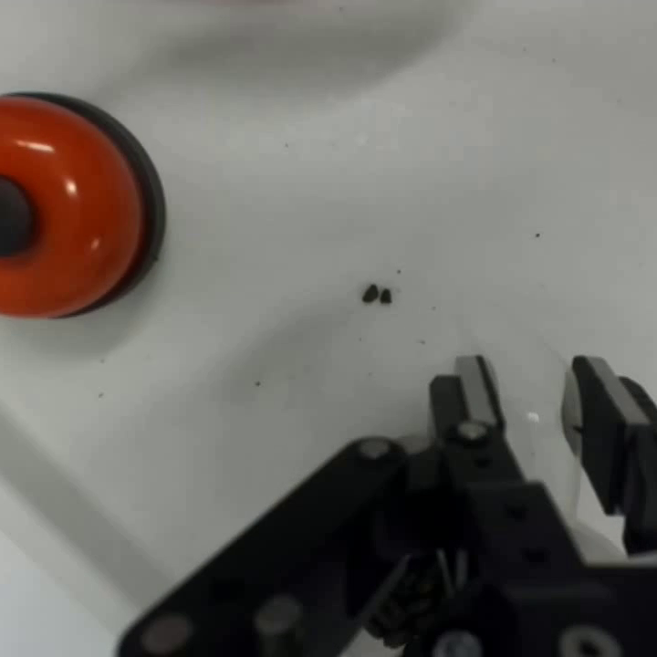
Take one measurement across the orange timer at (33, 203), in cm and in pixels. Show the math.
Physical span ≈ 6.5 cm
Edges: (33, 93), (33, 317)
Apparent span = 317 - 93 = 224 px
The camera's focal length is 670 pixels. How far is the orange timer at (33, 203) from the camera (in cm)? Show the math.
Distance from the camera = focal length · physical span / apparent span = 670 · 6.5 / 224 = 19.4 cm
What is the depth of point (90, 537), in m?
0.24
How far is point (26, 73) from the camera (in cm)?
21.6
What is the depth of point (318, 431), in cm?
25.1
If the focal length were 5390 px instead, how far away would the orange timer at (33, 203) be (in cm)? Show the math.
Distance from the camera = focal length · physical span / apparent span = 5390 · 6.5 / 224 = 156.4 cm
